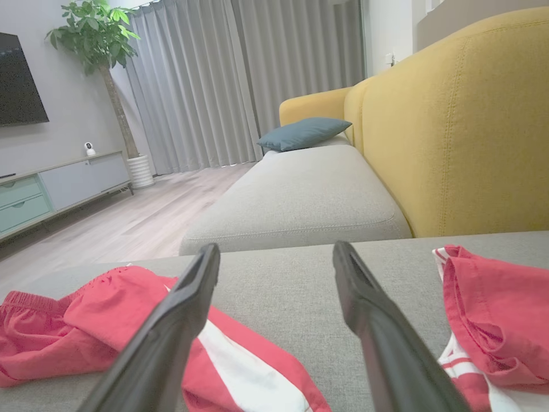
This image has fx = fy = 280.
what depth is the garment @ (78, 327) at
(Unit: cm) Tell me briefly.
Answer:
The garment @ (78, 327) appears at a camera distance of 25 centimeters.
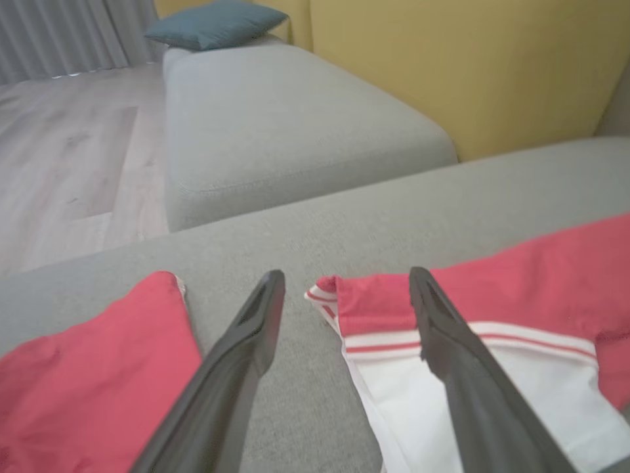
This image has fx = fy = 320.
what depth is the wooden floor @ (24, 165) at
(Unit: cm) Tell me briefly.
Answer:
The wooden floor @ (24, 165) appears at a camera distance of 147 centimeters.
